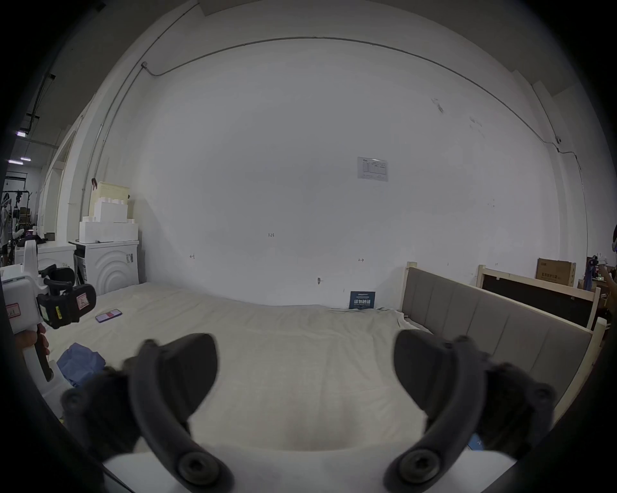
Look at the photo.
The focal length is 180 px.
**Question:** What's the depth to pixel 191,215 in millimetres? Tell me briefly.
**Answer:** Its depth is about 1225 millimetres.

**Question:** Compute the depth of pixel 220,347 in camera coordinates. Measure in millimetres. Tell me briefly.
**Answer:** Maybe 600 millimetres.

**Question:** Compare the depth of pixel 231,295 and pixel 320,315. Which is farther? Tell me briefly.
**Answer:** The farther one is pixel 231,295.

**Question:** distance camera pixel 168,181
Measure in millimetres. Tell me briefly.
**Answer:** 1221 millimetres from the camera.

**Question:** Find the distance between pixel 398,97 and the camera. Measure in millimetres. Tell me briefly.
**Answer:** Looks like 1114 millimetres.

